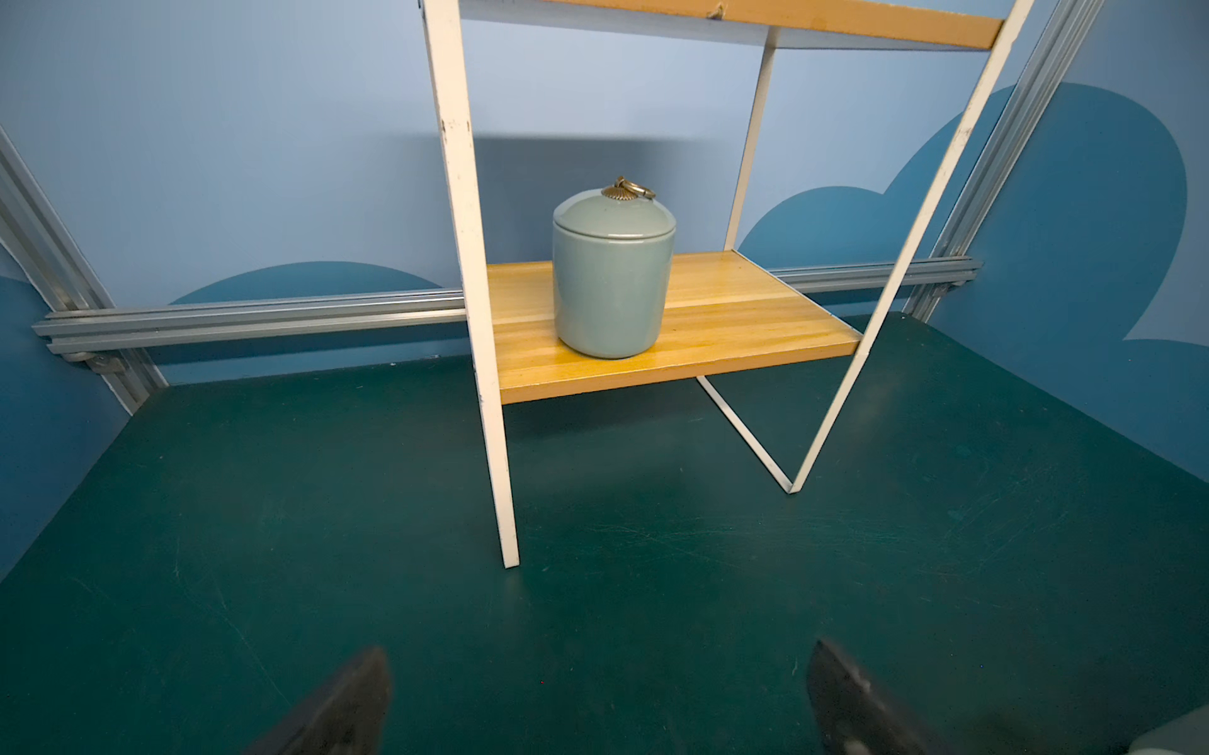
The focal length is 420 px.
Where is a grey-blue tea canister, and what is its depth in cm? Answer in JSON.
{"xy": [614, 229], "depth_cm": 22.4}
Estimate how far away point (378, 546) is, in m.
0.336
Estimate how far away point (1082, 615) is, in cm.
32.9
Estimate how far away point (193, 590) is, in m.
0.304
